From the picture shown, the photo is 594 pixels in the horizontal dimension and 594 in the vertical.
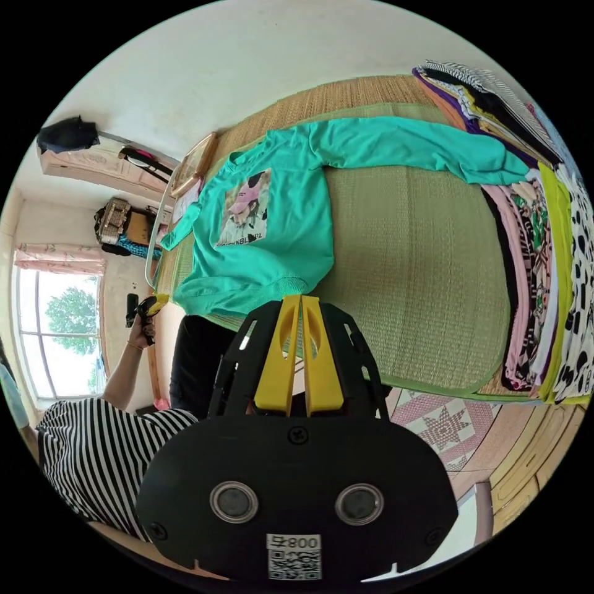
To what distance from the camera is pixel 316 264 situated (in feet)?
1.298

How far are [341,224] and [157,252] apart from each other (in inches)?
122.15

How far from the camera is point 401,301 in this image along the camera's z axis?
0.303 meters

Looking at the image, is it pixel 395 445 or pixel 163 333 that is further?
pixel 163 333

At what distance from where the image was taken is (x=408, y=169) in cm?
29.6

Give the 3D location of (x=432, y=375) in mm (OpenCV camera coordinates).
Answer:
(252, 140, 257)

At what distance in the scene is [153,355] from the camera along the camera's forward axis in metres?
2.902

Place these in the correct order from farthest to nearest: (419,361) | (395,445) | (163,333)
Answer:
(163,333), (419,361), (395,445)

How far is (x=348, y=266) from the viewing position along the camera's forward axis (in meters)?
0.367

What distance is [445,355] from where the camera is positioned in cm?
25.0

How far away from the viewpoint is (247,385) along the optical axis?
0.063 meters

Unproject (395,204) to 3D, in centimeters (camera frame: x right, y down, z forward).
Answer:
(21.1, -21.4, 31.8)

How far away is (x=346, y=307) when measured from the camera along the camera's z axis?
0.359m

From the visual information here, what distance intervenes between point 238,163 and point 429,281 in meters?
0.835

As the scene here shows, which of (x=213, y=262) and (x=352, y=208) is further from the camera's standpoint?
(x=213, y=262)

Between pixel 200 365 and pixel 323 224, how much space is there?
63.0 cm

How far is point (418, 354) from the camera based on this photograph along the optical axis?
0.909 ft

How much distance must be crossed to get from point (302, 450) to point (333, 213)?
44.9cm

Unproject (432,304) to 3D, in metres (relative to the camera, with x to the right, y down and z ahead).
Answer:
(0.252, 0.005, 0.274)

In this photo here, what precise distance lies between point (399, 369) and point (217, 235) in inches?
29.07

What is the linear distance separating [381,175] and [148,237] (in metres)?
3.137

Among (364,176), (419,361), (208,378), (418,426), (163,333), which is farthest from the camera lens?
(163,333)

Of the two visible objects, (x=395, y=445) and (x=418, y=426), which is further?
(x=418, y=426)
